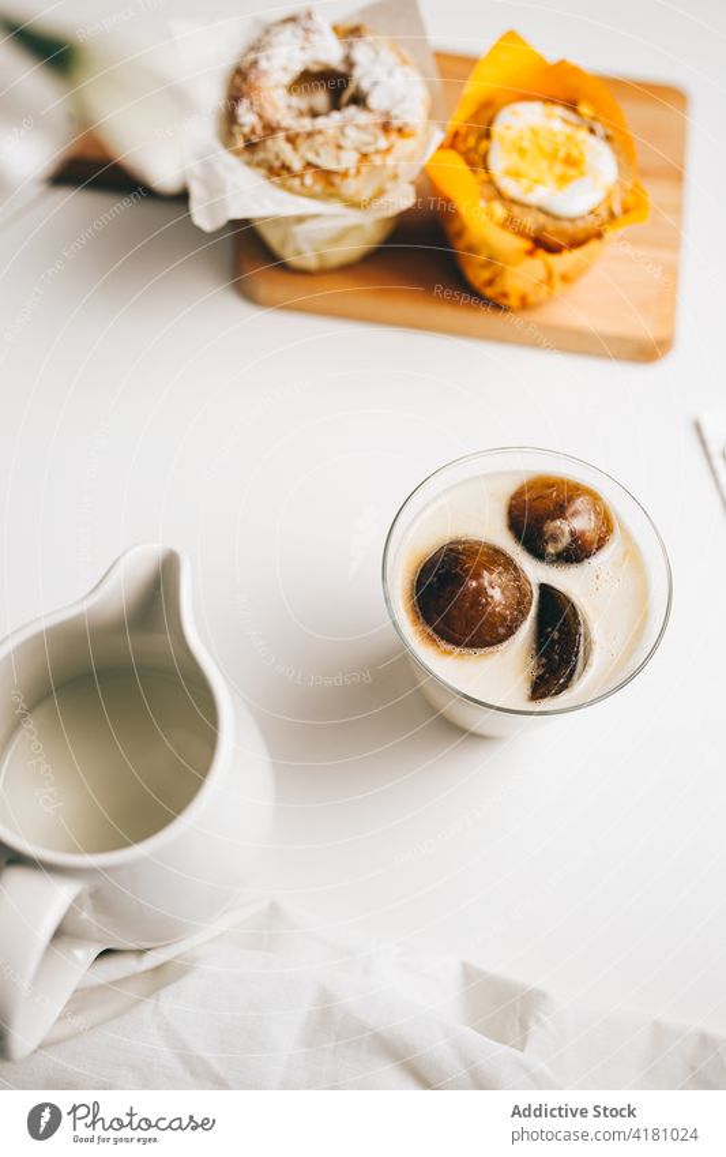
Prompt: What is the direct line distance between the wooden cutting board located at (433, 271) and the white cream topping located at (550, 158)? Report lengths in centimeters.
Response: Straight line: 5.5 centimeters.

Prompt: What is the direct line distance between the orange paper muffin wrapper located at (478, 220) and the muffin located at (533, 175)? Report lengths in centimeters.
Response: Straight line: 2.6 centimeters.

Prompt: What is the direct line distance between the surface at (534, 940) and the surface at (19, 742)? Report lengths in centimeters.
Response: Straight line: 16.2 centimeters.

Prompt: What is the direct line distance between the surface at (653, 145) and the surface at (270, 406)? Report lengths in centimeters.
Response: Straight line: 17.8 centimeters.

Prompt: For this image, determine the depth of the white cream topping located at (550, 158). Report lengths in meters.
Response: Estimated at 0.516 meters.

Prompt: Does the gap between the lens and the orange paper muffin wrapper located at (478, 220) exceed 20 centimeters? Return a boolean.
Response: true

